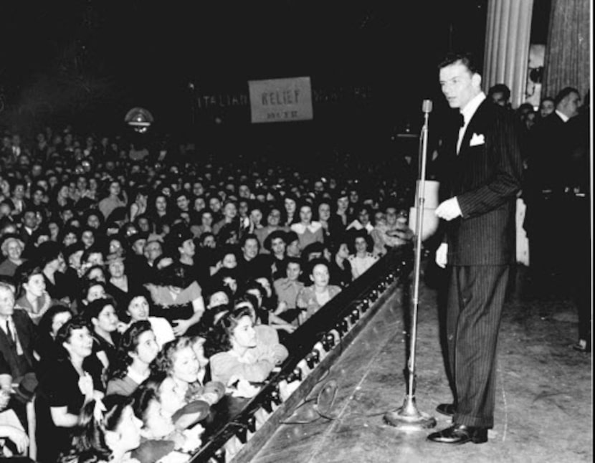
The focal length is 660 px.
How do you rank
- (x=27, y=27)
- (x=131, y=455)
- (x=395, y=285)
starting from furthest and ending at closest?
(x=27, y=27) → (x=395, y=285) → (x=131, y=455)

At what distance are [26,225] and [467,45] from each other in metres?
10.4

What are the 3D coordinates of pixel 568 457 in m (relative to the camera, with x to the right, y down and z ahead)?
(1.05, 0.88, 2.56)

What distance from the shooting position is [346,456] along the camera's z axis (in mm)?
2621

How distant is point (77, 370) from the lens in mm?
3797

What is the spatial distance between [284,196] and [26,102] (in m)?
8.65

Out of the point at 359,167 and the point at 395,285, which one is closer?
the point at 395,285

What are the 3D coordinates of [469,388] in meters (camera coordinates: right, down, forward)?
(0.65, 0.59, 2.50)

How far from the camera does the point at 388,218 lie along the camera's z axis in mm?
8609

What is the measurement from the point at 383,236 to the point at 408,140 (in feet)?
27.7

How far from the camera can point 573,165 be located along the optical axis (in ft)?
15.9

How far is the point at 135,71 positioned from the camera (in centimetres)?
1662

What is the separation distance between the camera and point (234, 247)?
674 centimetres

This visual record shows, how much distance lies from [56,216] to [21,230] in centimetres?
78

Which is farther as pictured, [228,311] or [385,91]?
[385,91]

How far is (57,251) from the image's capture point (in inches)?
229

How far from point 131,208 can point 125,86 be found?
8.54 m

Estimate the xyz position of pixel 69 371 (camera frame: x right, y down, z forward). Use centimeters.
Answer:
(-128, 79, 370)

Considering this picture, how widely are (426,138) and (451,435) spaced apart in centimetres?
117

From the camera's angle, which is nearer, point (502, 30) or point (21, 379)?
point (21, 379)

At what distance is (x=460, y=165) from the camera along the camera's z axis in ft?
8.39

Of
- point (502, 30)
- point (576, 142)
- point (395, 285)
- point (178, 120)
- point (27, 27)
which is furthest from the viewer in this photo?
point (178, 120)

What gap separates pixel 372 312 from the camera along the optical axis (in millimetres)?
4852
